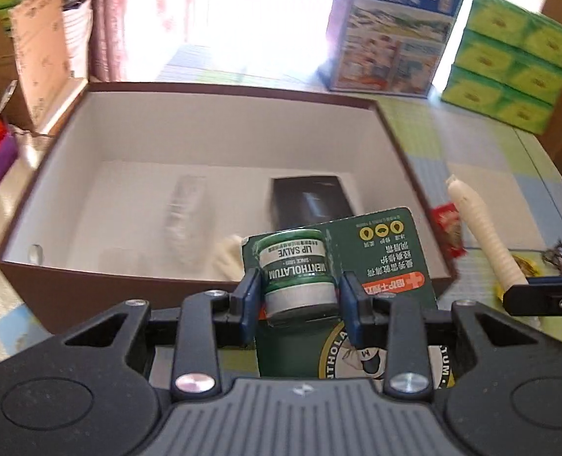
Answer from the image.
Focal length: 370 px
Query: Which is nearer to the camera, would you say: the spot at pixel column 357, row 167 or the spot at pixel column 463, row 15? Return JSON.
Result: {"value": "spot at pixel column 357, row 167"}
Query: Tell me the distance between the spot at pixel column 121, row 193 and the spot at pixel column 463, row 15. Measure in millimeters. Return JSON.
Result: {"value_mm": 652}
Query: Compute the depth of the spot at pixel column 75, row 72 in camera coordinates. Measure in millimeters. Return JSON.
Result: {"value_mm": 1260}
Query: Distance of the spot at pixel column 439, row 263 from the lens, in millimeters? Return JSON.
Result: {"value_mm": 269}
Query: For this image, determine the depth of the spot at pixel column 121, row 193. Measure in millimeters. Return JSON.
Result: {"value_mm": 400}
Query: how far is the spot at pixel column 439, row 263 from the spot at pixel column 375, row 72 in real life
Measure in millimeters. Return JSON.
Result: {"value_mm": 454}
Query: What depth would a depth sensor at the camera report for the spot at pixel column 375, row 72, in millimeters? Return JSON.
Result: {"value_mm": 599}
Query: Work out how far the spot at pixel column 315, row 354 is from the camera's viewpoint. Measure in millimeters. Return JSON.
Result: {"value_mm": 131}
